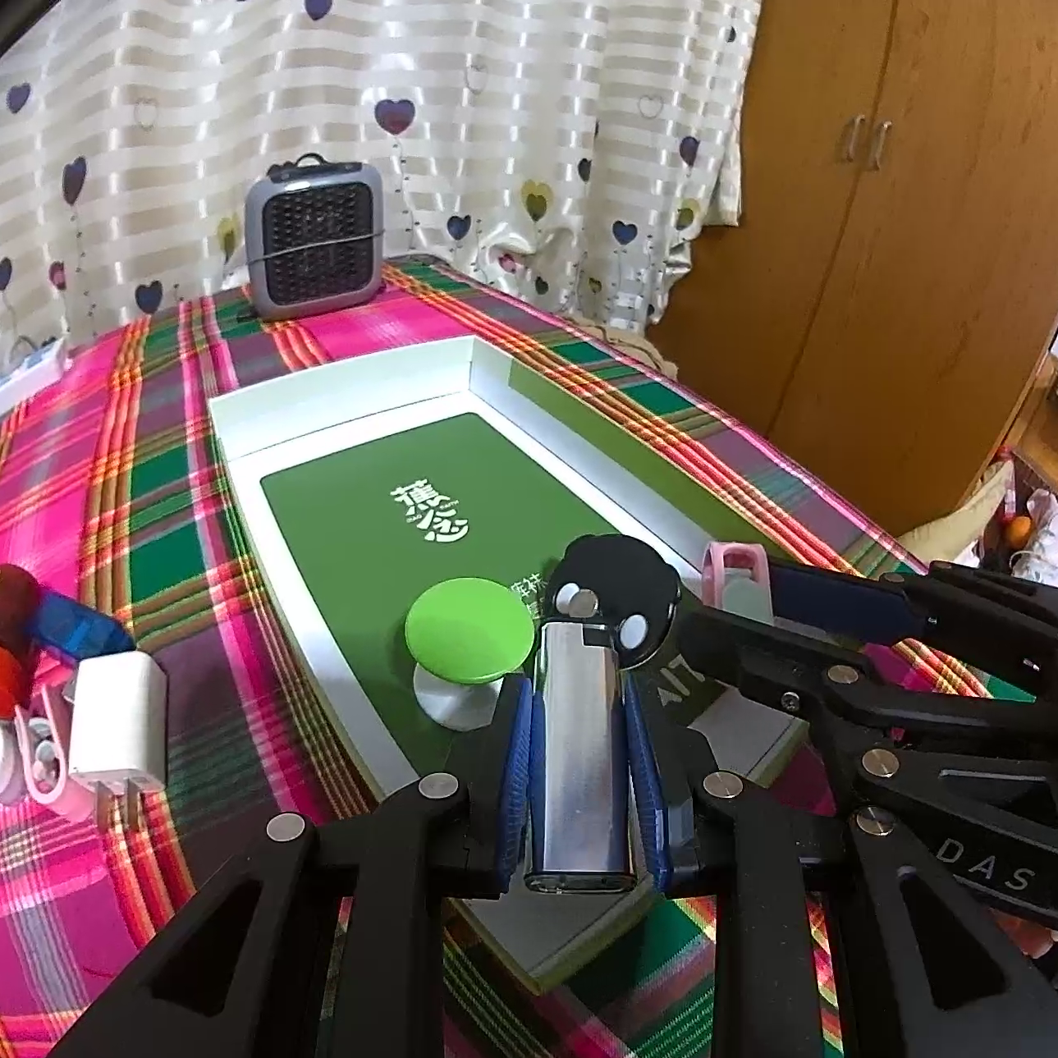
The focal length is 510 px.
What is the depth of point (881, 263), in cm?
61.2
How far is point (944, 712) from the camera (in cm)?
7.6
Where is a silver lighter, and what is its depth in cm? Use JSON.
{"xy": [576, 758], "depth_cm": 10.4}
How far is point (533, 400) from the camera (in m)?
0.236
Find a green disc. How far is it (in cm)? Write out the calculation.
Pixel: (467, 628)
Edge pixels: (405, 631), (533, 631)
Size in the image = 533 - 405 = 128 px
Physical size ≈ 3.3 cm
Distance from the camera = focal length * physical size / size in the image = 510 * 3.3 / 128 = 13.1 cm
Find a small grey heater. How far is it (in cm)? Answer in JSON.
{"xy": [317, 217], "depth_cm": 29.3}
